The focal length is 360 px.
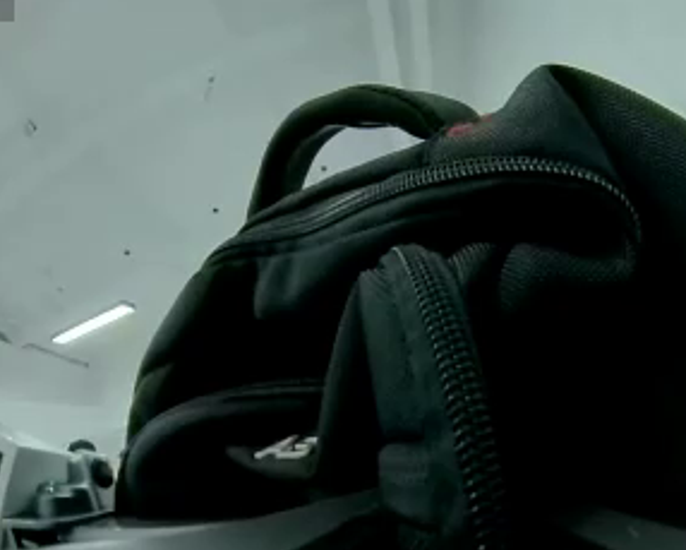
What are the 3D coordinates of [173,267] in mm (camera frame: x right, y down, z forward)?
(-1798, -94, 3918)

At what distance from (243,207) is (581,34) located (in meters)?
3.026

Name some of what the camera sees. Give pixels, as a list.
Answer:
- backpack (461, 522)

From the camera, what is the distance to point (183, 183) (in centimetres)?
297.3

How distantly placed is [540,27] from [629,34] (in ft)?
1.539

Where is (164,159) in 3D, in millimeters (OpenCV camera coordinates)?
(-1349, -850, 2703)

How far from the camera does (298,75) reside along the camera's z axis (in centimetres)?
230.5

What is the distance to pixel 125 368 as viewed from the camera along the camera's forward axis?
4.142 m

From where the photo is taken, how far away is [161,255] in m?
3.692

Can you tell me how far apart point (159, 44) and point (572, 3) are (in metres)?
2.106

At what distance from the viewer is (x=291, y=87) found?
93.57 inches

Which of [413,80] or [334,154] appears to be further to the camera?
[334,154]

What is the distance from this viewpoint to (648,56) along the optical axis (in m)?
0.568

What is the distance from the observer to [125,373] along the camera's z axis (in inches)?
164.30

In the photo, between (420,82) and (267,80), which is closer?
(420,82)

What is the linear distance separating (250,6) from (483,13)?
1240mm

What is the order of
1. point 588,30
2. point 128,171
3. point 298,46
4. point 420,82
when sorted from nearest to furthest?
1. point 588,30
2. point 420,82
3. point 298,46
4. point 128,171

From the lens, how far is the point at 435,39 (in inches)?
76.84
